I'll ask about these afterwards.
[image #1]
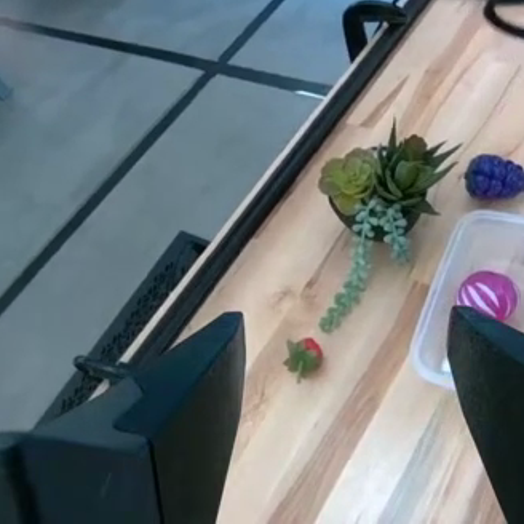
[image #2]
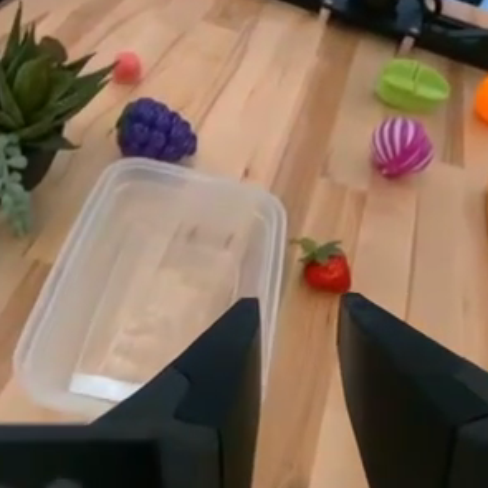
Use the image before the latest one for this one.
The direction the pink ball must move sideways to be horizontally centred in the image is left.
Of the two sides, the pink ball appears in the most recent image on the right.
